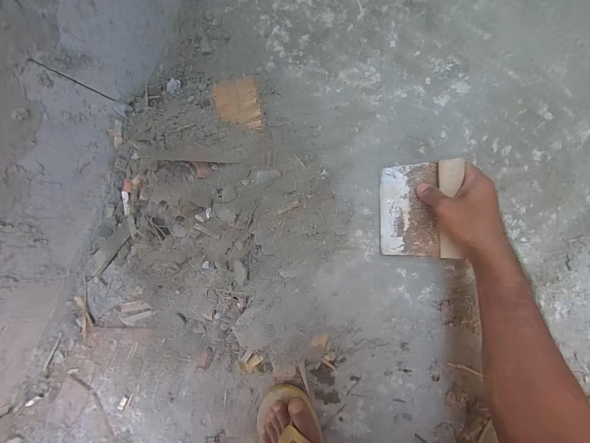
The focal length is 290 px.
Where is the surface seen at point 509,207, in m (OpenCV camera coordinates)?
(0.304, -0.020, 0.408)

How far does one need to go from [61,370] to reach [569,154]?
2.875 ft

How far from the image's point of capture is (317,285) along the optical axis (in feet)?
1.476

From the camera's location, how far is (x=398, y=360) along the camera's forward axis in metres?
0.437

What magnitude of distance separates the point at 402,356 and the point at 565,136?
1.254ft

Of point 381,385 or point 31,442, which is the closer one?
point 381,385

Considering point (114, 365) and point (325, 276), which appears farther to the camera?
point (114, 365)

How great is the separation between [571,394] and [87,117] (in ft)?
2.027

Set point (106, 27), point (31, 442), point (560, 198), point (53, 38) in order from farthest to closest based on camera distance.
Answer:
point (31, 442) → point (560, 198) → point (106, 27) → point (53, 38)

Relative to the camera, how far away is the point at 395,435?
44.2 cm

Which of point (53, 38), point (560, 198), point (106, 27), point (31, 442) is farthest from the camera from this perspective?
point (31, 442)

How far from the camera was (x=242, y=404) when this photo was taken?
0.480 meters

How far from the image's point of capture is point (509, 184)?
1.329 feet

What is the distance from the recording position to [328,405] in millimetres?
455

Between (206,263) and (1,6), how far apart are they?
0.337m

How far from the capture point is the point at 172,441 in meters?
0.497

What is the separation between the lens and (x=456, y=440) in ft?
1.395

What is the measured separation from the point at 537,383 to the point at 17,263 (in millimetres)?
626

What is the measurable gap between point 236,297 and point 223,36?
41.0 cm

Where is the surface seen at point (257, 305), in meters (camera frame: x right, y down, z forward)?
(-0.055, 0.121, 0.418)

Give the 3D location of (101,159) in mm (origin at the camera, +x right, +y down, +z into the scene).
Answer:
(-295, -95, 439)

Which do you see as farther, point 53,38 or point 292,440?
point 292,440

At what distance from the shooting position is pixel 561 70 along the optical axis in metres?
0.390
